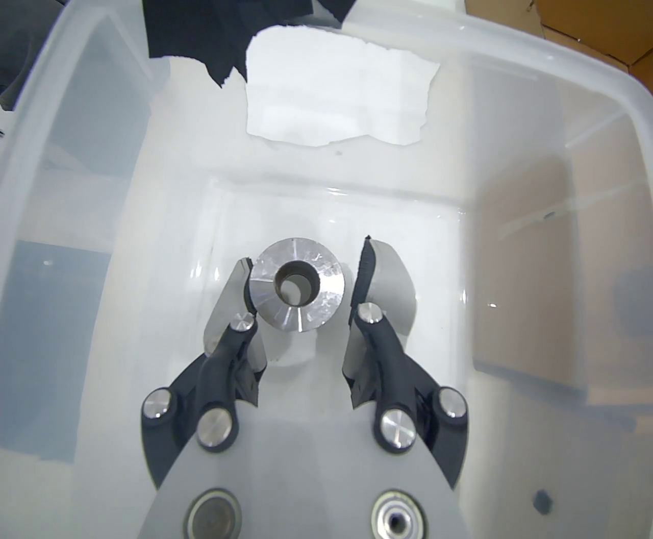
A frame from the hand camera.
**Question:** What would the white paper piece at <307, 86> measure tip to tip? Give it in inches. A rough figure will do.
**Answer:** I'd put the white paper piece at <307, 86> at 3 inches.

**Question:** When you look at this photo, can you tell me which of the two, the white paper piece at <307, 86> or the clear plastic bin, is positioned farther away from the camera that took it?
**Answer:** The clear plastic bin is deeper.

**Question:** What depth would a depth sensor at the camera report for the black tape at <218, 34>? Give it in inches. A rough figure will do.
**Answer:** Around 3 inches.

